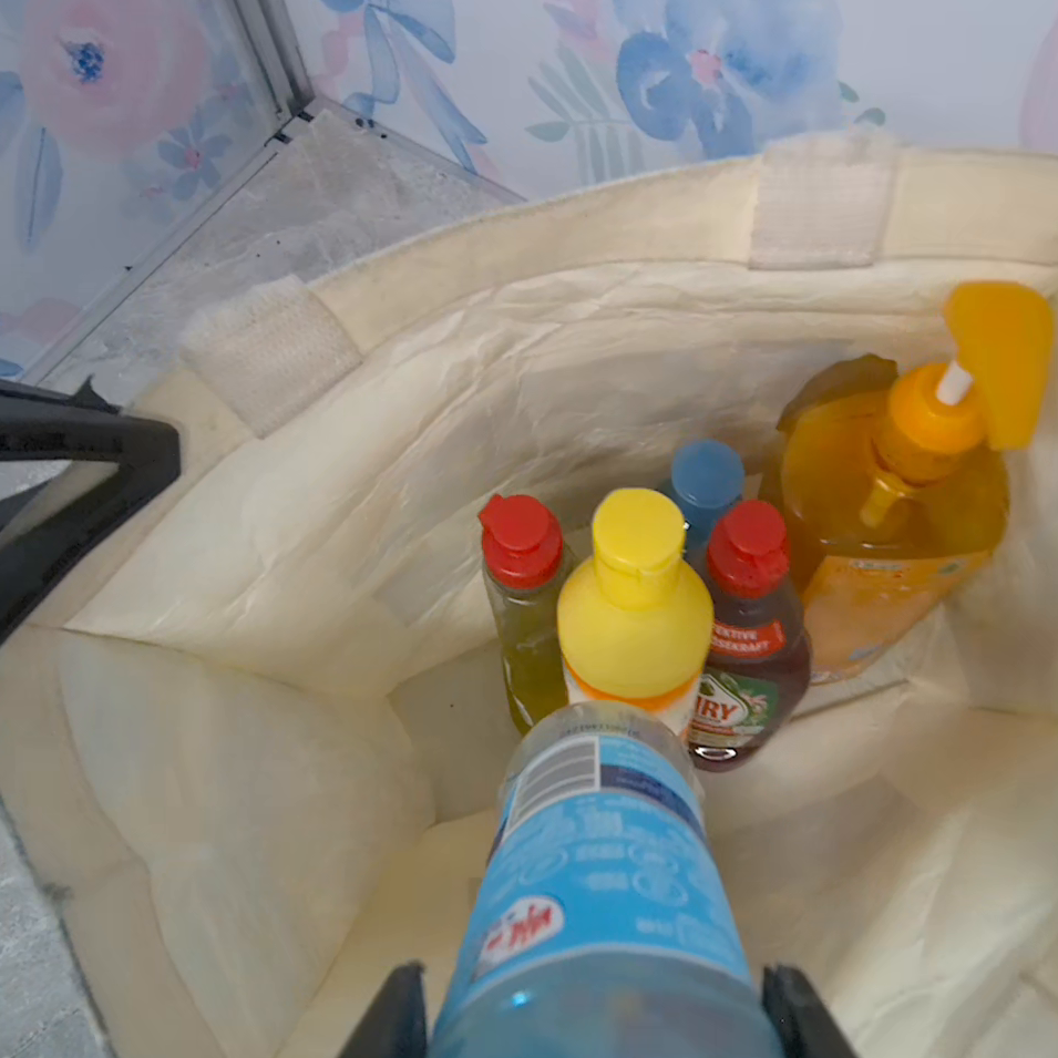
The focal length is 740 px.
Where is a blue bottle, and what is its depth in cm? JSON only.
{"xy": [592, 924], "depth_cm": 8.9}
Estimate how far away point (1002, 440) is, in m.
0.217
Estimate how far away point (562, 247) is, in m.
0.231
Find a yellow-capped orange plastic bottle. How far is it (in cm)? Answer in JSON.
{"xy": [895, 485], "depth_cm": 29.1}
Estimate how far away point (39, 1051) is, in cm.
38.1
